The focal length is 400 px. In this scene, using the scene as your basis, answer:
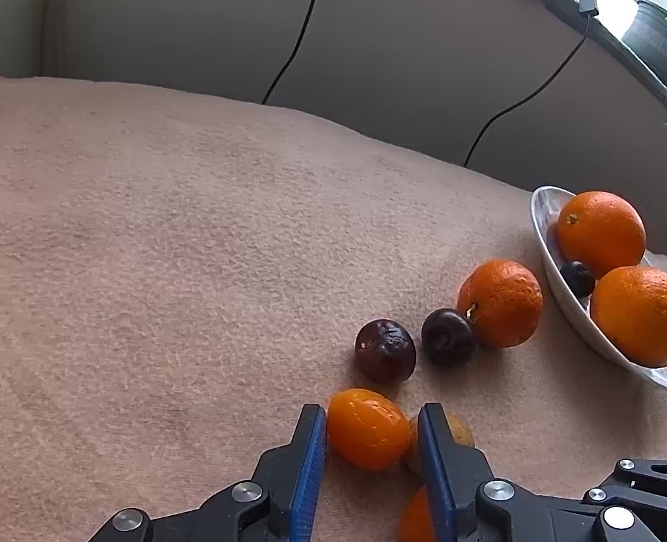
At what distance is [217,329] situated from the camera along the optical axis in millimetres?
138

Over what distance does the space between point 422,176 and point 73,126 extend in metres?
0.22

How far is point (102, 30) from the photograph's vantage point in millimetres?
295

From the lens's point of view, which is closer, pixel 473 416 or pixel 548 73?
pixel 473 416

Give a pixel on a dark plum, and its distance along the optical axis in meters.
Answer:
(578, 277), 0.217 meters

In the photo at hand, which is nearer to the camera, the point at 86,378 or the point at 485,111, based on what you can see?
the point at 86,378

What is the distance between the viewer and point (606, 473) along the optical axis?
15.2 cm

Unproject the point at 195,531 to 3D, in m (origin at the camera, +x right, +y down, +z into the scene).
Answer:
(-0.028, 0.049, 0.063)

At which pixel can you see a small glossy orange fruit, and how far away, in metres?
(368,428), 0.114 metres

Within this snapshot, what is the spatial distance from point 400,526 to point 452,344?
75 mm

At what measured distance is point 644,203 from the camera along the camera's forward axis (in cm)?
54.4

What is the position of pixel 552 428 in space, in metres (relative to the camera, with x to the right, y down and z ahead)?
(0.104, 0.075, 0.161)

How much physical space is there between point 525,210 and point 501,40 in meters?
0.20

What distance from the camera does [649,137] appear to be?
438 millimetres

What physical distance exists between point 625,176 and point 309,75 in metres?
0.50

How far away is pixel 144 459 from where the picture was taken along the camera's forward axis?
10.0 cm

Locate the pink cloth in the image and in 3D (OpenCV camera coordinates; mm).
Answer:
[88, 271], at (-94, -2, 133)

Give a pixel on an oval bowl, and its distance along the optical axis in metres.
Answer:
(596, 329), 0.173 metres

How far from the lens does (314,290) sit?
0.544ft

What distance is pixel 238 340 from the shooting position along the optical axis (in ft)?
0.46
